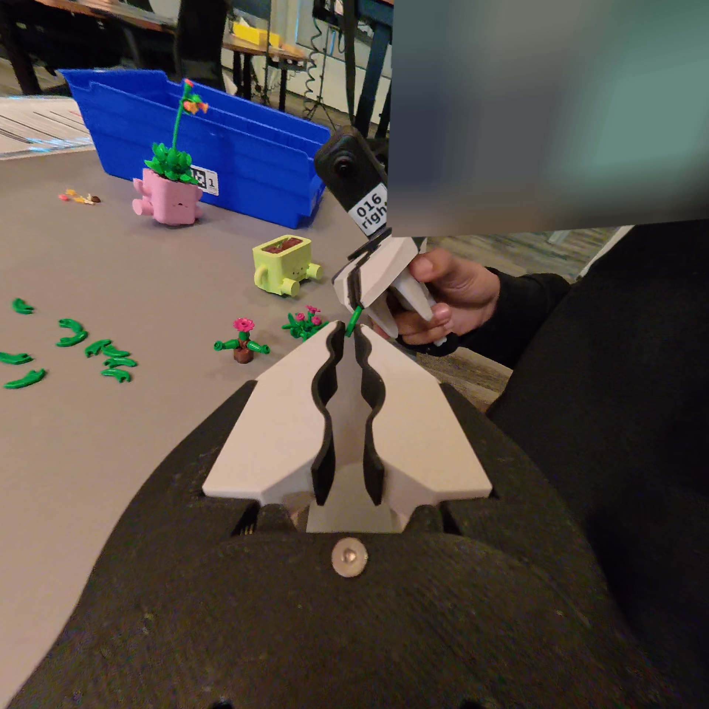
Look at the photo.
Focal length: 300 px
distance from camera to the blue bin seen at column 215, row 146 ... 36.7 centimeters
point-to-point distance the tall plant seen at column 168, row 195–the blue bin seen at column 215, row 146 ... 9.7 centimeters
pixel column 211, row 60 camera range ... 180.0 centimeters
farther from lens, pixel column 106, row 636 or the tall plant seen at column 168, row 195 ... The tall plant seen at column 168, row 195
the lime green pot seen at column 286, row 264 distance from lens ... 30.1 centimeters
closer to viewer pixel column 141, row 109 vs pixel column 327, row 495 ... Pixel column 327, row 495
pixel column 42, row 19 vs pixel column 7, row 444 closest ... Pixel column 7, row 444
